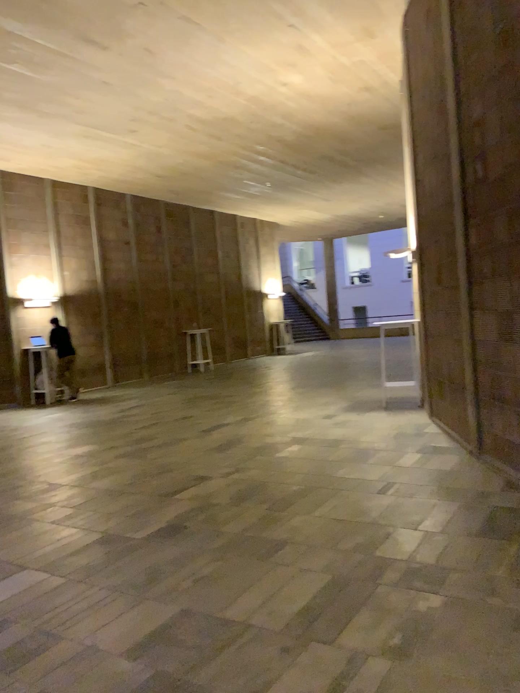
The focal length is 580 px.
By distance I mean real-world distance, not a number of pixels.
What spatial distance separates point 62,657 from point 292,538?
155cm

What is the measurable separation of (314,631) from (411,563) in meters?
0.83

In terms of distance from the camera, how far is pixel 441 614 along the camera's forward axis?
262 centimetres

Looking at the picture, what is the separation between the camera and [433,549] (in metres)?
3.30

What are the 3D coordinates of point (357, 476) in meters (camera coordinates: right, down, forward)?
(0.82, 1.15, 4.82)

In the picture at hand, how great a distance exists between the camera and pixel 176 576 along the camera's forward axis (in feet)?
10.6

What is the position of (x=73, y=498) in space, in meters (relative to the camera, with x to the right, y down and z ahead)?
(-1.55, 1.33, 4.81)

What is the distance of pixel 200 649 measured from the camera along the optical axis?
2512 millimetres

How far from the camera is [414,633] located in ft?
8.18

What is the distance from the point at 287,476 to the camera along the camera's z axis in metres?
4.98

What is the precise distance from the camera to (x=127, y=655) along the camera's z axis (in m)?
2.52

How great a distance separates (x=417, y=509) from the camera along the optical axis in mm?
3967

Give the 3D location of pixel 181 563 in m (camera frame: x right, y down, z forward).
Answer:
(-0.46, 1.33, 3.42)

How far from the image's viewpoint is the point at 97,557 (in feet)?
11.8
